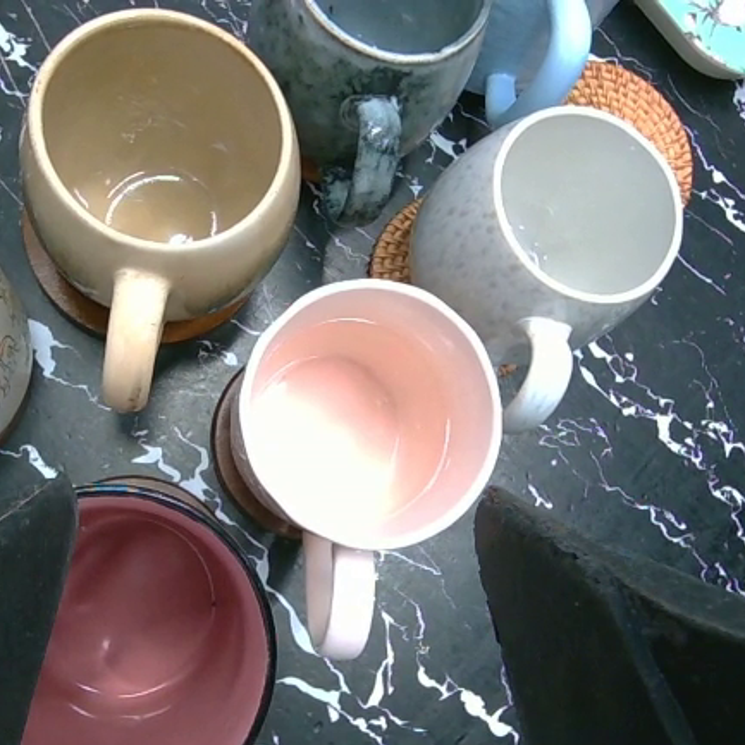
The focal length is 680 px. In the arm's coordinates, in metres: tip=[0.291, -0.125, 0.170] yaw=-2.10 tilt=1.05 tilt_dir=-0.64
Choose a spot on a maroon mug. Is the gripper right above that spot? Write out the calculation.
Maroon mug: at (152, 695)
Where the gripper would land: (211, 518)
Error right in the picture ≈ -0.023 m
Error up in the picture ≈ -0.071 m
Picture right, in the arm's axes = (cos(yaw), sin(yaw)) = (cos(-2.10), sin(-2.10)) = (-0.505, -0.863)
Picture up, in the arm's axes = (-sin(yaw), cos(yaw)) = (0.863, -0.505)
Move = error right × picture right + error up × picture up = -0.023 × (-0.505, -0.863) + (-0.071) × (0.863, -0.505) = (-0.050, 0.056) m
New position = tip + move = (0.291, -0.125) + (-0.050, 0.056) = (0.241, -0.069) m
Distance to move = √((-0.050)² + 0.056²) = 0.075 m
Lined up (within 0.02 m)? 0.075 ≥ 0.02, so no
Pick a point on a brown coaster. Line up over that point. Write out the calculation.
Brown coaster: at (226, 468)
Where the gripper would land: (211, 518)
Error right in the picture ≈ 0.006 m
Error up in the picture ≈ 0.022 m
Picture right, in the arm's axes = (cos(yaw), sin(yaw)) = (cos(-2.10), sin(-2.10)) = (-0.505, -0.863)
Picture up, in the arm's axes = (-sin(yaw), cos(yaw)) = (0.863, -0.505)
Move = error right × picture right + error up × picture up = 0.006 × (-0.505, -0.863) + 0.022 × (0.863, -0.505) = (0.016, -0.016) m
New position = tip + move = (0.291, -0.125) + (0.016, -0.016) = (0.307, -0.141) m
Distance to move = √(0.016² + (-0.016)²) = 0.023 m
Lined up before moving (within 0.02 m)? 0.023 ≥ 0.02, so no
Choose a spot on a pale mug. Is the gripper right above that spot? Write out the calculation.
Pale mug: at (546, 233)
Where the gripper would land: (211, 518)
Error right in the picture ≈ 0.144 m
Error up in the picture ≈ 0.127 m
Picture right, in the arm's axes = (cos(yaw), sin(yaw)) = (cos(-2.10), sin(-2.10)) = (-0.505, -0.863)
Picture up, in the arm's axes = (-sin(yaw), cos(yaw)) = (0.863, -0.505)
Move = error right × picture right + error up × picture up = 0.144 × (-0.505, -0.863) + 0.127 × (0.863, -0.505) = (0.037, -0.188) m
New position = tip + move = (0.291, -0.125) + (0.037, -0.188) = (0.328, -0.313) m
Distance to move = √(0.037² + (-0.188)²) = 0.192 m
Lined up (within 0.02 m)? 0.192 ≥ 0.02, so no
